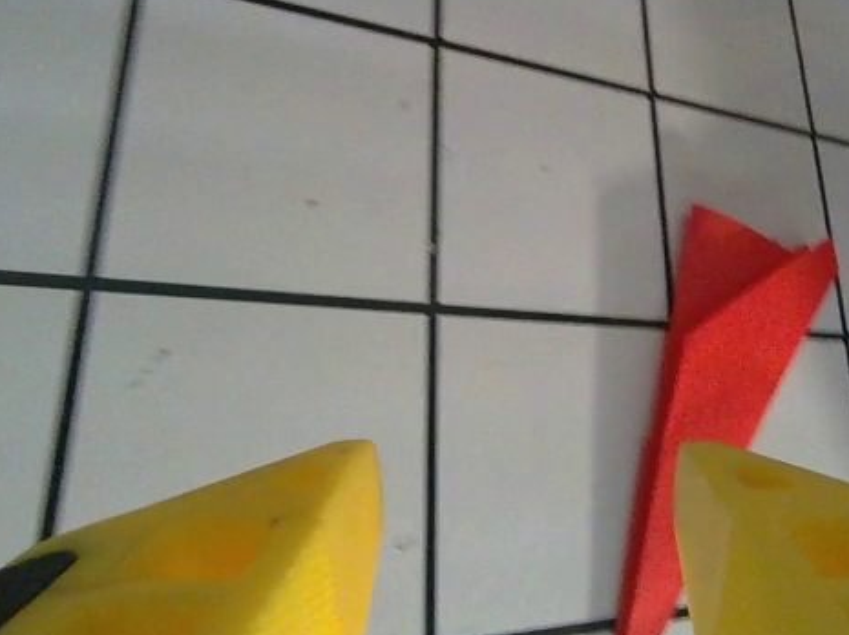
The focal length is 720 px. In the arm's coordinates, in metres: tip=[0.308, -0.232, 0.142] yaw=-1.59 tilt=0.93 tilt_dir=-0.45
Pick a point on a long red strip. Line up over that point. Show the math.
Long red strip: pixel (751, 292)
Where the gripper would land: (290, 477)
Offset right in the picture ≈ 0.176 m
Offset up in the picture ≈ 0.072 m
Picture right, in the arm's axes = (cos(yaw), sin(yaw)) = (cos(-1.59), sin(-1.59)) = (-0.019, -1.000)
Picture up, in the arm's axes = (-sin(yaw), cos(yaw)) = (1.000, -0.019)
Move = offset right × picture right + offset up × picture up = 0.176 × (-0.019, -1.000) + 0.072 × (1.000, -0.019) = (0.069, -0.177) m
New position = tip + move = (0.308, -0.232) + (0.069, -0.177) = (0.377, -0.409) m
Distance to move = √(0.069² + (-0.177)²) = 0.190 m
Lined up before the move (within 0.02 m)? 0.190 ≥ 0.02, so no
